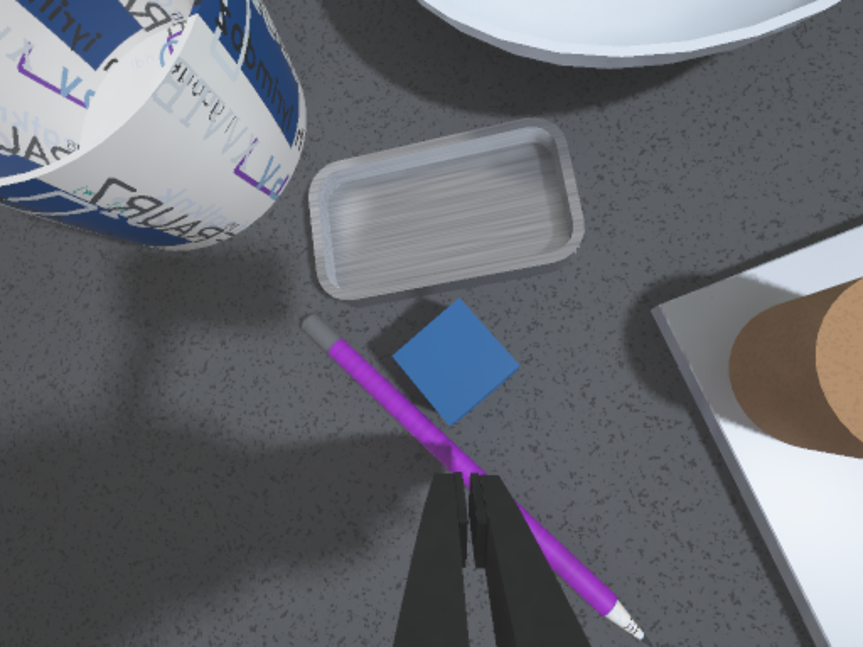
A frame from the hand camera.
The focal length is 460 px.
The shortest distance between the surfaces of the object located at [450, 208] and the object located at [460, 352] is 0.9cm.
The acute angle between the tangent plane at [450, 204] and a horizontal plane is 0 degrees.
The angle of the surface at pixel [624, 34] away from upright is 61 degrees.
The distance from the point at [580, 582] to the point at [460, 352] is 7.7cm.
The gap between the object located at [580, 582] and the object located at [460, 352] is 0.6cm.
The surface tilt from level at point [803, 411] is 90 degrees.
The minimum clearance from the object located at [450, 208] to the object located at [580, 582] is 0.9cm.
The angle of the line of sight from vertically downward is 13 degrees.
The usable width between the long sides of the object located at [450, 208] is 4.4cm.
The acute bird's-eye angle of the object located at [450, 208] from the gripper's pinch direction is 11 degrees.
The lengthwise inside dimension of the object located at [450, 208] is 8.4cm.
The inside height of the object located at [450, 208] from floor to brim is 1.0cm.
